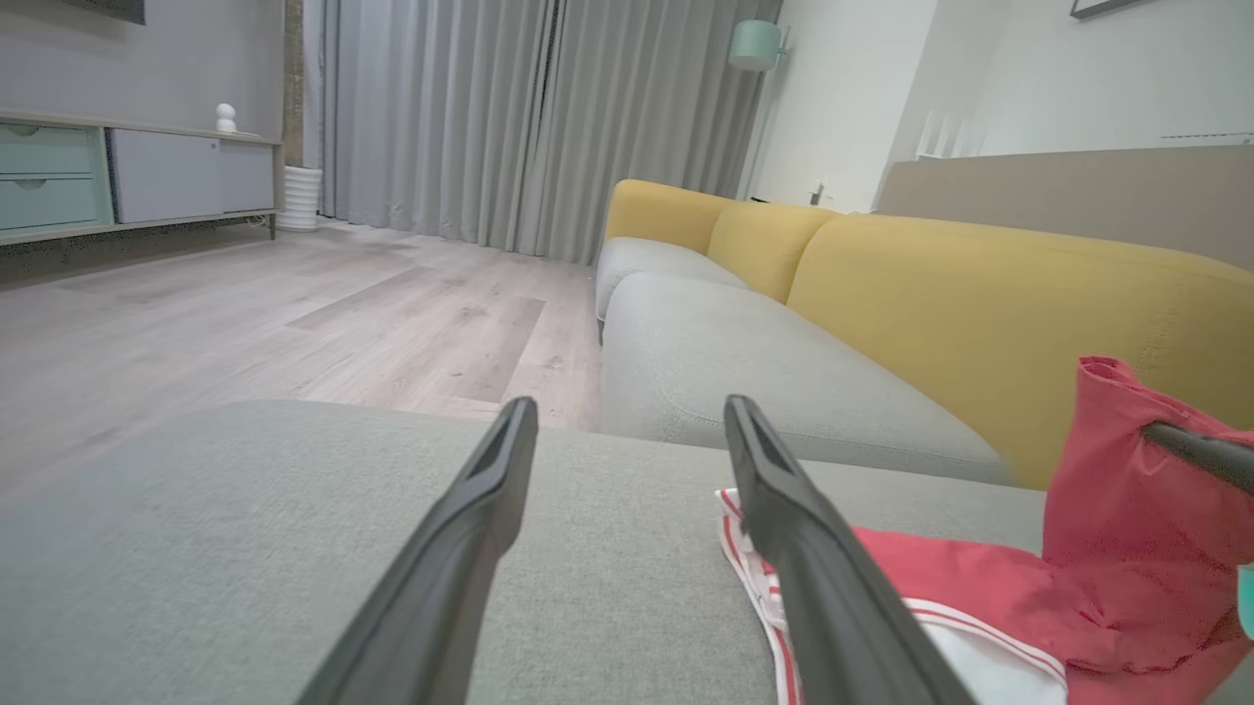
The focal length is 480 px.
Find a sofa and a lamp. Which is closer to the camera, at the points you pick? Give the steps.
Sofa: pixel (981, 313), depth ~ 85.2 cm
Lamp: pixel (757, 44), depth ~ 277.8 cm
Comparison: 85.2 < 277.8
Answer: sofa
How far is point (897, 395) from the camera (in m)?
0.790
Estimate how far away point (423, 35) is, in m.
3.116
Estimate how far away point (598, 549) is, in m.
0.284
